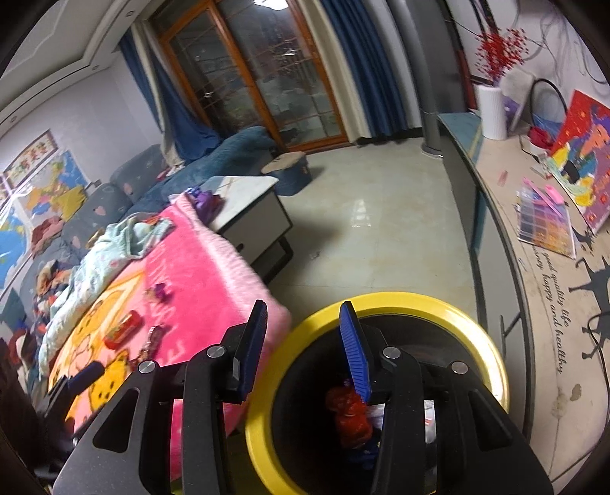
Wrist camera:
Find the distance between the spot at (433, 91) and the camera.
About 107.6 cm.
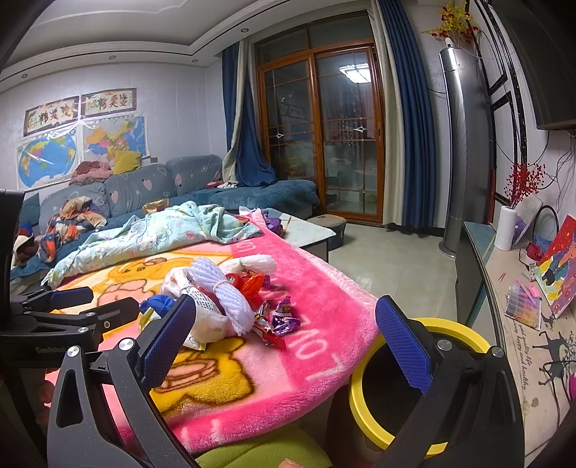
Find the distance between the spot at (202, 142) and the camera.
About 322.6 cm.
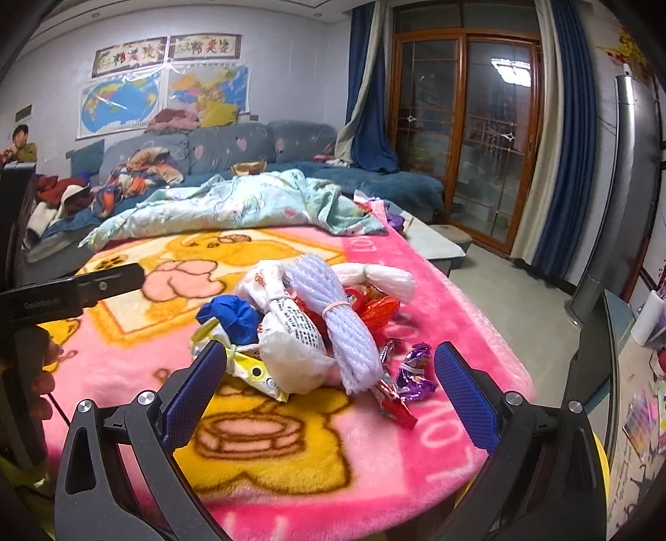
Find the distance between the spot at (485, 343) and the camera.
About 29.1 cm.
